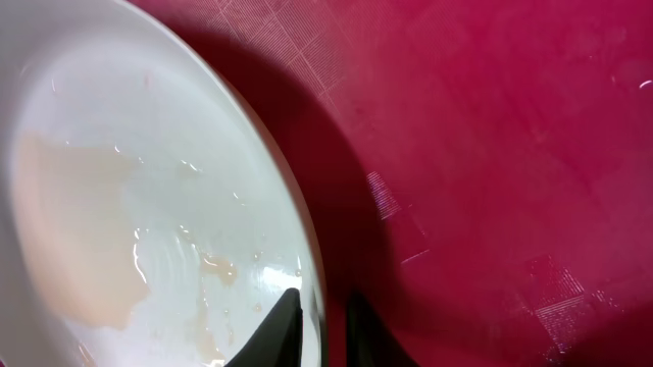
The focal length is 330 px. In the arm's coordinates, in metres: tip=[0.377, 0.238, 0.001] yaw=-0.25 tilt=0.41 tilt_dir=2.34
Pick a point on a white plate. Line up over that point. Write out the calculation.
White plate: pixel (155, 210)
Going straight down, the gripper lands at: (331, 290)
Error right in the picture: about -0.076 m
Error up in the picture: about 0.016 m
Picture right, in the arm's axes = (cos(yaw), sin(yaw)) = (cos(-0.25), sin(-0.25)) = (0.969, -0.247)
Picture up, in the arm's axes = (-sin(yaw), cos(yaw)) = (0.247, 0.969)
Move = error right * picture right + error up * picture up = -0.076 * (0.969, -0.247) + 0.016 * (0.247, 0.969) = (-0.070, 0.034) m
Goal = tip + move = (0.377, 0.238) + (-0.070, 0.034) = (0.307, 0.272) m
Distance to move = sqrt((-0.070)^2 + 0.034^2) = 0.078 m
Lined up to begin with (within 0.02 m)? 0.078 >= 0.02, so no
